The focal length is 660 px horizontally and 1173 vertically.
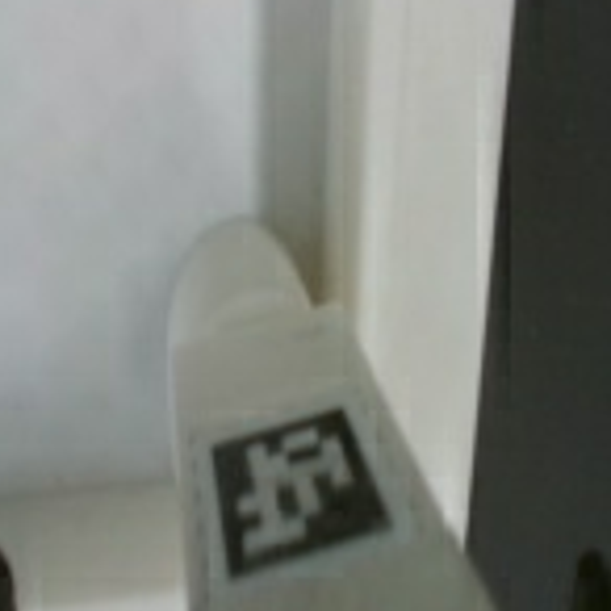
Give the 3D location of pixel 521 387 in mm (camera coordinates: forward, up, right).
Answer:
(178, -12, 56)

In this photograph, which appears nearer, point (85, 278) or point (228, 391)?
point (228, 391)

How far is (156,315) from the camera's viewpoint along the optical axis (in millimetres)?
145

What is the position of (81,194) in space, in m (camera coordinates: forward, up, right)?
(0.136, 0.013, -0.047)

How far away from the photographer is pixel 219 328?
118 millimetres

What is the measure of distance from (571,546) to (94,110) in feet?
0.474

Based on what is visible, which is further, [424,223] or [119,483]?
[119,483]

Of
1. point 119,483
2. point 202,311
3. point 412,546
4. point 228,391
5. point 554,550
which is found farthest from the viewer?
point 554,550

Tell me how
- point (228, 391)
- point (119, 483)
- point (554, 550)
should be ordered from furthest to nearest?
point (554, 550) > point (119, 483) > point (228, 391)

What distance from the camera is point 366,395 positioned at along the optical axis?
100 mm

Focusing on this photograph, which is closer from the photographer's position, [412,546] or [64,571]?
[412,546]

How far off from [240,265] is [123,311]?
0.029 m

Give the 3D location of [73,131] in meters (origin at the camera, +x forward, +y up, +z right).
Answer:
(0.133, 0.020, -0.048)

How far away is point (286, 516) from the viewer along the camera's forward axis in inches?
3.40

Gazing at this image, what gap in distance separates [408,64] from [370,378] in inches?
1.44

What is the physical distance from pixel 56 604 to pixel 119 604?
0.012 m

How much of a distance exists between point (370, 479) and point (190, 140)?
0.069 meters

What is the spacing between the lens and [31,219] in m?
0.134

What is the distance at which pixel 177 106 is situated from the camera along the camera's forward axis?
13.8cm

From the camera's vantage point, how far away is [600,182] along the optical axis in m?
0.172

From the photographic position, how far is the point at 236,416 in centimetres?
9.9

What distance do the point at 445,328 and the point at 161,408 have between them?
64 millimetres

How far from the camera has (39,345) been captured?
5.49 inches
